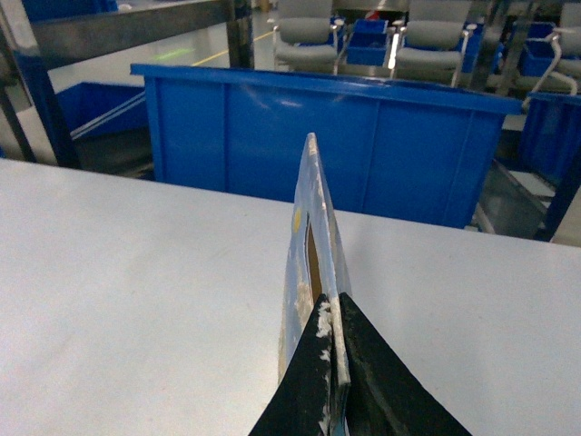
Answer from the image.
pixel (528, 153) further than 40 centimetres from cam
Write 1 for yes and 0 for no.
1
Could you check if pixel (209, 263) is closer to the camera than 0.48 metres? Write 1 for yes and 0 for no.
1
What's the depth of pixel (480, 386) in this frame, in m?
Looks like 0.241 metres.
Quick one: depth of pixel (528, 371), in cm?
The camera is 25.0 centimetres from pixel (528, 371).
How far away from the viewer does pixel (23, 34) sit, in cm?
I'd estimate 43.3 centimetres.
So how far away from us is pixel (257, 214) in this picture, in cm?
It's about 40.0 centimetres away.
